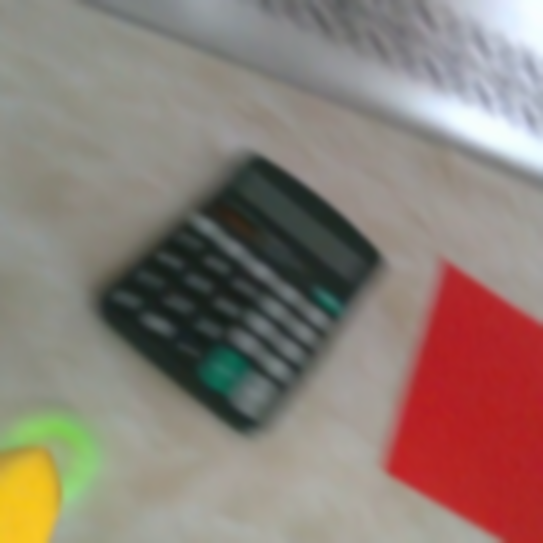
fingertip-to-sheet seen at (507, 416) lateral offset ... 14.4 cm right
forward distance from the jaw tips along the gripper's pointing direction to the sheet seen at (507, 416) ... 21.9 cm
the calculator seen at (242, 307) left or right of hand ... Left
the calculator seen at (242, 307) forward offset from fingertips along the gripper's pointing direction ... 19.0 cm
